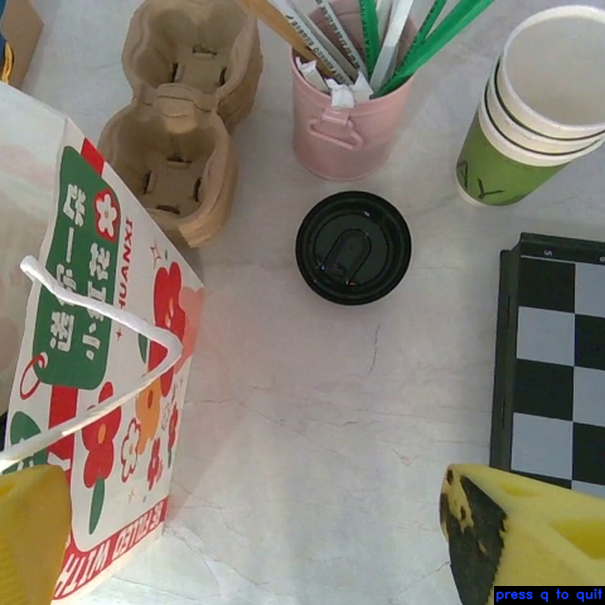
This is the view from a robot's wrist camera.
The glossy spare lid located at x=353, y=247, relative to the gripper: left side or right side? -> Right
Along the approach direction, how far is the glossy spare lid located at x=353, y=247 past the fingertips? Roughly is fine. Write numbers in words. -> Thirty-two centimetres
